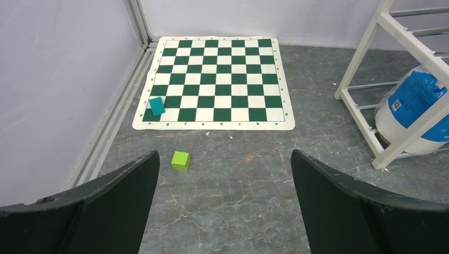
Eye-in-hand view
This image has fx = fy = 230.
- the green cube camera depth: 15.7 inches.
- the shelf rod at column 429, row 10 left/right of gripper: Right.
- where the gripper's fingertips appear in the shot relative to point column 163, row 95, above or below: Below.
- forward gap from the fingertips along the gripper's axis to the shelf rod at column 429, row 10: 11.2 inches.
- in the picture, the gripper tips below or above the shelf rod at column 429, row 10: Below.
